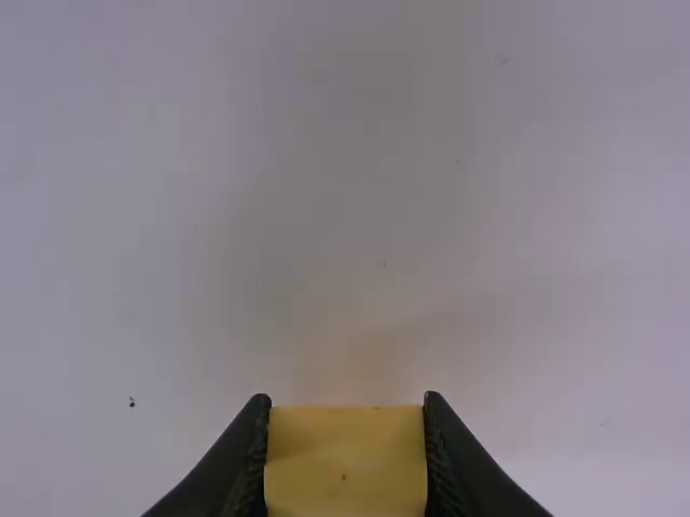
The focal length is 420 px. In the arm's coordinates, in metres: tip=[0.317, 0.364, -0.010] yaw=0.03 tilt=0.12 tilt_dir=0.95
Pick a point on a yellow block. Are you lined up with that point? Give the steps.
Yellow block: pixel (345, 463)
Spot straight below the gripper: (349, 418)
Offset right in the image ≈ -0.001 m
Offset up in the image ≈ 0.002 m
Image right, in the arm's axes = (cos(yaw), sin(yaw)) = (cos(0.03), sin(0.03)) = (1.000, 0.030)
Image up, in the arm's axes = (-sin(yaw), cos(yaw)) = (-0.030, 1.000)
Move = offset right * image right + offset up * image up = -0.001 * (1.000, 0.030) + 0.002 * (-0.030, 1.000) = (-0.001, 0.002) m
Target = tip + move = (0.317, 0.364) + (-0.001, 0.002) = (0.316, 0.366) m
Length of the move = sqrt((-0.001)^2 + 0.002^2) = 0.002 m
Lined up (within 0.02 m)? 0.002 < 0.02, so yes
